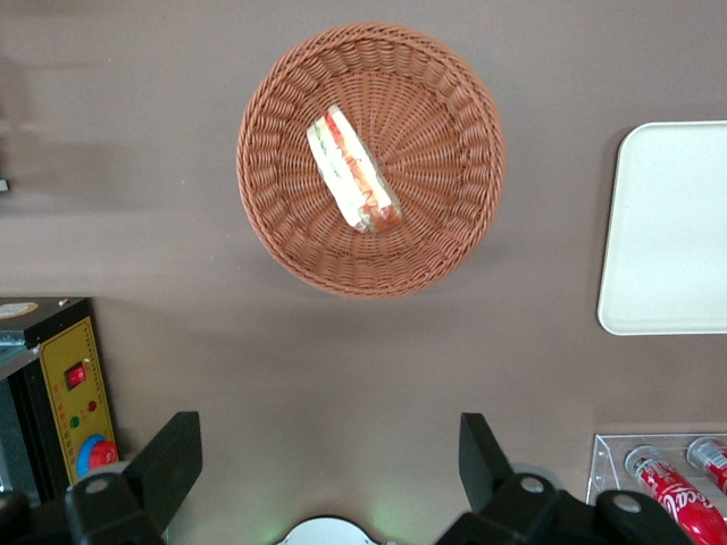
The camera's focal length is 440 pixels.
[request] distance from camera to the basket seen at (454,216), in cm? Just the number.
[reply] 52.2
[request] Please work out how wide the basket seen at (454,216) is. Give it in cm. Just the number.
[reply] 28.9
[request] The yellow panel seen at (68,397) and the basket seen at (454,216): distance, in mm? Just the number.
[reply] 519
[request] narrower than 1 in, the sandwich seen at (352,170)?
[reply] no
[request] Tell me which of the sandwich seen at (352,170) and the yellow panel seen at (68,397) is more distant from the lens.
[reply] yellow panel
